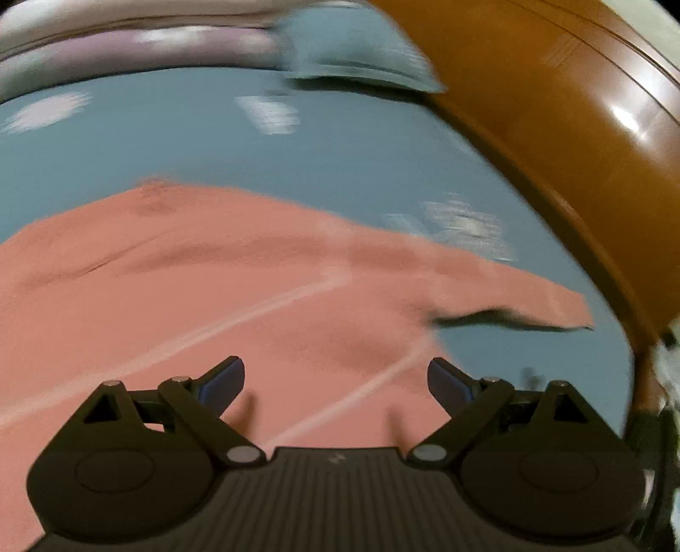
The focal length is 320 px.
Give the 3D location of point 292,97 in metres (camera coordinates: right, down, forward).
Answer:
(-0.082, -0.346, 0.507)

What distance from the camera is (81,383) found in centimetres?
14.6

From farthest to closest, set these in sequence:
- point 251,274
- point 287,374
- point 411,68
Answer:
point 411,68 > point 251,274 > point 287,374

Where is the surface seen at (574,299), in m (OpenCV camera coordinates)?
(0.402, 0.024, 0.427)

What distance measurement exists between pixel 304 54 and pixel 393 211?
41.2 cm

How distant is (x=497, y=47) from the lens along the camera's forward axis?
21.66 inches

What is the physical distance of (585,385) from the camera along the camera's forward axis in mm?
331

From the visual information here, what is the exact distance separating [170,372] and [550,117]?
2.649ft

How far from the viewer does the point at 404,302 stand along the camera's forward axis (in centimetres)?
27.0

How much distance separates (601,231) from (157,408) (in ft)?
2.522

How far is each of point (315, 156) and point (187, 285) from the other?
0.867 feet

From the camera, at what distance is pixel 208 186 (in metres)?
0.291

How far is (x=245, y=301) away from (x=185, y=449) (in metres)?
0.174

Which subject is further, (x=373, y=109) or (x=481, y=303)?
(x=373, y=109)

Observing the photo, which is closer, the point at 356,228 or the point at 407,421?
the point at 407,421

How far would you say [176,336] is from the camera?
19.2 cm

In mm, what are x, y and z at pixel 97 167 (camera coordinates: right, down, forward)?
(-262, -130, 257)

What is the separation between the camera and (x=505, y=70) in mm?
558

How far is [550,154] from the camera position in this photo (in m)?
0.549

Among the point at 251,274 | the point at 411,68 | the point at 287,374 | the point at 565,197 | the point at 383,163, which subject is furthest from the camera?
the point at 411,68

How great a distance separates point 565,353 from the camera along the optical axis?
352 millimetres

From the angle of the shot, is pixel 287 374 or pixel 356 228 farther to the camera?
pixel 356 228

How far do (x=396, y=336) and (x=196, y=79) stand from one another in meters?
0.559
